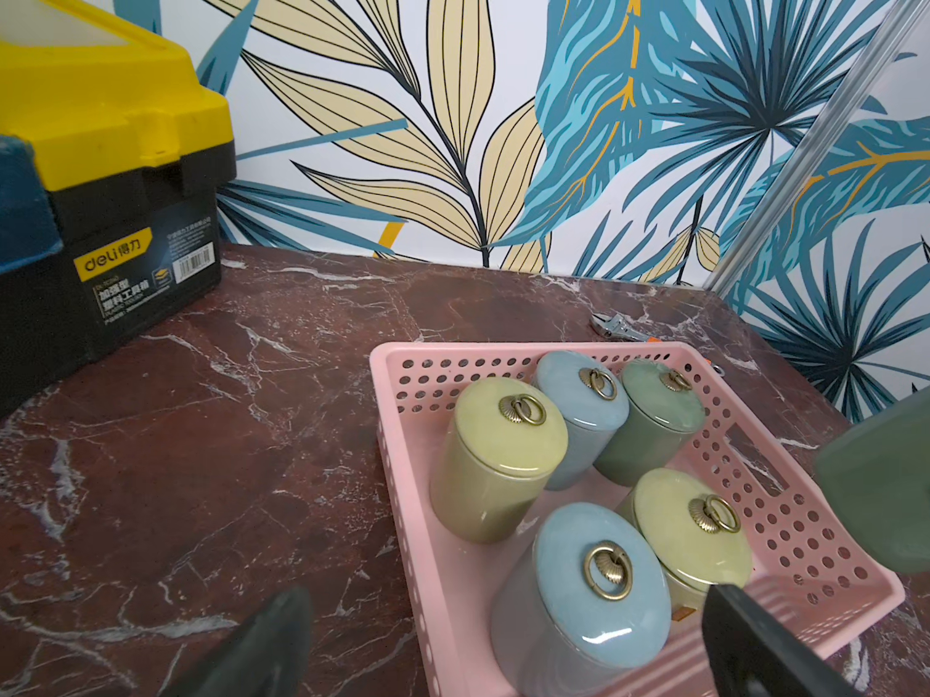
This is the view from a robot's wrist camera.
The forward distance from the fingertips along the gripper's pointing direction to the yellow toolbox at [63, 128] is 18.4 cm.
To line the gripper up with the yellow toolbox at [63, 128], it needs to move 23.2 cm left.
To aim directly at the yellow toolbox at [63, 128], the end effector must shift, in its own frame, up.
